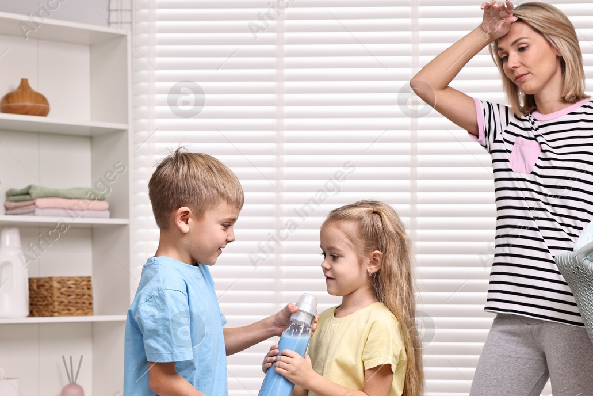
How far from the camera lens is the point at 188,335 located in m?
1.23

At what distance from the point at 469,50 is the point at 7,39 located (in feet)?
6.14

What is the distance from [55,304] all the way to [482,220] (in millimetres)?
1581

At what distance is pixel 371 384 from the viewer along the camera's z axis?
55.3 inches

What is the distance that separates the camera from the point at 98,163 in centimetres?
281

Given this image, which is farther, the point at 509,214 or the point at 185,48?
the point at 185,48

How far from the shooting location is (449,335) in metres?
2.73

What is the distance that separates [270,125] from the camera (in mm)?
2854

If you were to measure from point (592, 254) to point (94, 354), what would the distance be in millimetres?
2053

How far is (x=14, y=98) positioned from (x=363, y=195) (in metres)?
1.30

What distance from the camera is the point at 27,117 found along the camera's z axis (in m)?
2.51

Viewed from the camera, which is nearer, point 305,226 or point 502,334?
point 502,334

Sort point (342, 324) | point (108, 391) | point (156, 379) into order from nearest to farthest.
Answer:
point (156, 379)
point (342, 324)
point (108, 391)

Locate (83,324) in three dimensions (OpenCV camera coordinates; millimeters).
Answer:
(-809, 481, 2795)

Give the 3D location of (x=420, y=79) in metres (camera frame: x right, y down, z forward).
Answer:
(0.27, -0.26, 1.62)

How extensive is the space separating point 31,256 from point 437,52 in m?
1.68

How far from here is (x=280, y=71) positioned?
2862mm

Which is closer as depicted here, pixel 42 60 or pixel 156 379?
pixel 156 379

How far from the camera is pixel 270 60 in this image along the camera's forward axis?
9.41 ft

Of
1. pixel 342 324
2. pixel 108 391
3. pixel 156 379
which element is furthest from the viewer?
pixel 108 391

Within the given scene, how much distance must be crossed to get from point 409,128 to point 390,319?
57.0 inches

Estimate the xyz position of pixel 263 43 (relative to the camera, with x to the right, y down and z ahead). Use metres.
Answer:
(-0.13, -0.60, 2.87)

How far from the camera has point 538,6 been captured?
157 centimetres
